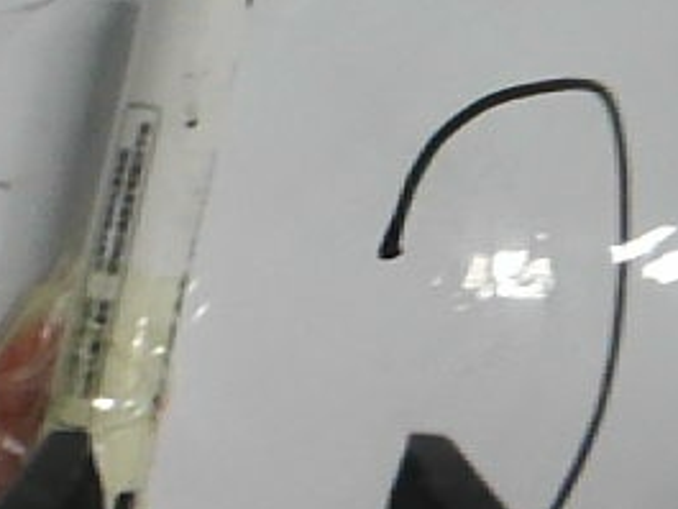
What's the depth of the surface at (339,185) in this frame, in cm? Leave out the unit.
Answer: 20.8
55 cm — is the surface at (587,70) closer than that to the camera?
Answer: Yes.
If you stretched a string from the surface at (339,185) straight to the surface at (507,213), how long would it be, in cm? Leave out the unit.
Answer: 3.4
